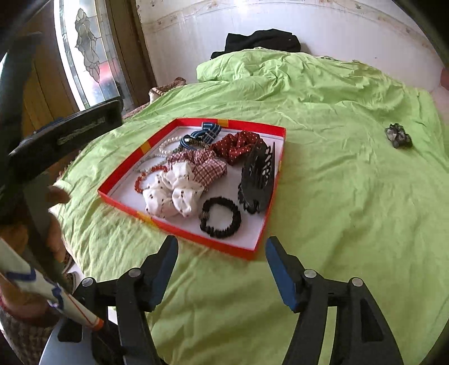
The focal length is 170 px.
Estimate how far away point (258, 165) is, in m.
0.228
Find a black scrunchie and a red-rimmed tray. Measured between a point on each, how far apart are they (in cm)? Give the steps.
Black scrunchie: at (219, 233), depth ≈ 19.8 cm
Red-rimmed tray: at (117, 191), depth ≈ 27.1 cm
Gap in the image plane ≈ 19.0 cm
Depth gap = 27.1 - 19.8 = 7.3 cm
Total distance = √(gap in the image plane² + depth gap²) = √(19.0² + 7.3²) = 20.4 cm
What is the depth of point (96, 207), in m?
0.248
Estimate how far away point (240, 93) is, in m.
0.496
